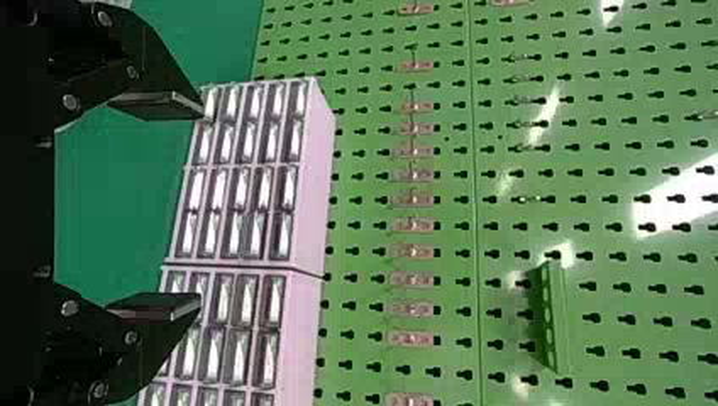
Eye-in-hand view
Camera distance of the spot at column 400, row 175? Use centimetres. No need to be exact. 71
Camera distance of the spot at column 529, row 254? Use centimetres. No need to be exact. 63
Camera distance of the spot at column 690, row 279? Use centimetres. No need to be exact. 57
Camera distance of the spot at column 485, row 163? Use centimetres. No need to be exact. 69
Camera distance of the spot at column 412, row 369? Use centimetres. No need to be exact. 61
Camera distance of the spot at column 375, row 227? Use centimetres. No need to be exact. 70
